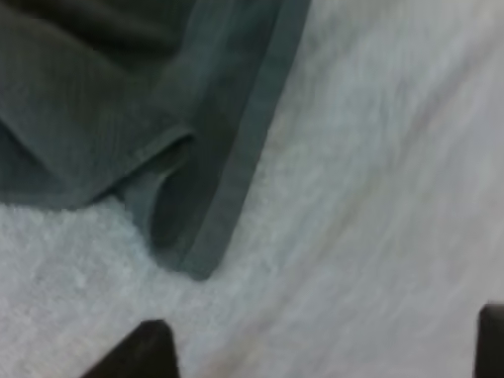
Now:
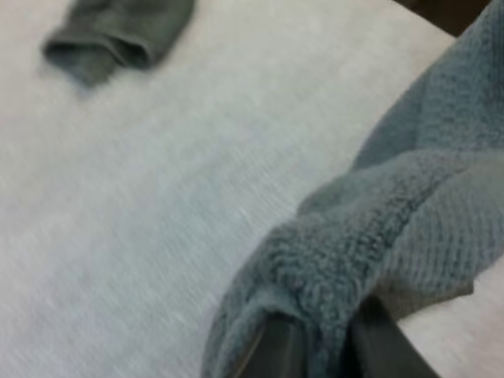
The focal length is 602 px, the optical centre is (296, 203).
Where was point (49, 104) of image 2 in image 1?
out of view
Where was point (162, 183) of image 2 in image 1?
out of view
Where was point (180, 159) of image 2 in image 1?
out of view
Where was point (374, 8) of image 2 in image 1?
out of view
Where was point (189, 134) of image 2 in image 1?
out of view
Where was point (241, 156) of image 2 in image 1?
out of view
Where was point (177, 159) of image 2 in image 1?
out of view
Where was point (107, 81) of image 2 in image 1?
out of view
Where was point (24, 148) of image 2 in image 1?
out of view
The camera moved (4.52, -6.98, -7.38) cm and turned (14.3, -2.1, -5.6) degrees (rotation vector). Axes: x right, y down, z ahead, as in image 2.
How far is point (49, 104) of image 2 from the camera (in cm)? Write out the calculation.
In image 1: out of view, so can't triangulate
Depth by eye ≈ 57.5 cm
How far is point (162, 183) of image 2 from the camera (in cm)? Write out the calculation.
In image 1: out of view, so can't triangulate
Depth by eye ≈ 53.6 cm
